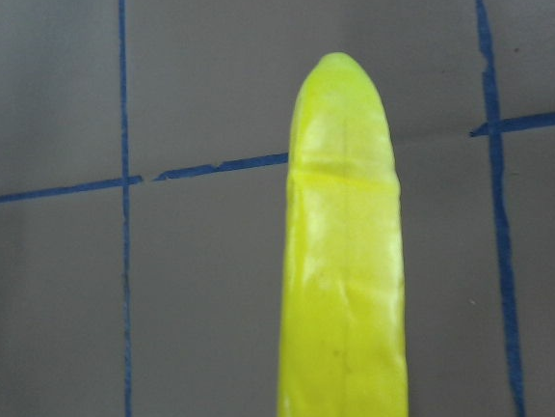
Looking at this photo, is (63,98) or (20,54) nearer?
(63,98)

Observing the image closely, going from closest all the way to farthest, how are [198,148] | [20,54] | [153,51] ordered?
[198,148], [153,51], [20,54]

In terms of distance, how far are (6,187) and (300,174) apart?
2.115ft

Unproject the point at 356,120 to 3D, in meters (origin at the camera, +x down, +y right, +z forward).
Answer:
(-0.028, 0.025, 0.139)

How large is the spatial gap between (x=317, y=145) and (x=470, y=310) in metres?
0.267

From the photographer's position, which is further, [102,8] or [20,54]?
[20,54]

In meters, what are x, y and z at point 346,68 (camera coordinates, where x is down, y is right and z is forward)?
(-0.048, 0.024, 0.152)

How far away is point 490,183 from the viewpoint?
1.117 feet

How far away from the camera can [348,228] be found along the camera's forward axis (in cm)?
12.8

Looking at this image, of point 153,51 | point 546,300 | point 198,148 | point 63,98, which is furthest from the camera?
point 63,98

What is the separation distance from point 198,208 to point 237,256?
70mm

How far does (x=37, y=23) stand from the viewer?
63.3 cm

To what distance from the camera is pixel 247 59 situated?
458 millimetres

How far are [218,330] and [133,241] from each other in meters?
0.150

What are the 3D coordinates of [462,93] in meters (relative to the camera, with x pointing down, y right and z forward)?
(-0.093, 0.149, 0.355)

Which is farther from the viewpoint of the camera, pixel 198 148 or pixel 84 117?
pixel 84 117

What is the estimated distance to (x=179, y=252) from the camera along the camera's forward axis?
48.4 cm

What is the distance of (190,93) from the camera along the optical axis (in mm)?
491

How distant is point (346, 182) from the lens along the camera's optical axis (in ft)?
0.433

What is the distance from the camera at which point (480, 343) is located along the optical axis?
33.7 centimetres

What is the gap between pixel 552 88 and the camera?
0.324 meters

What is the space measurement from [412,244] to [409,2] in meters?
0.207

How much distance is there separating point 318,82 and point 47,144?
0.561 metres
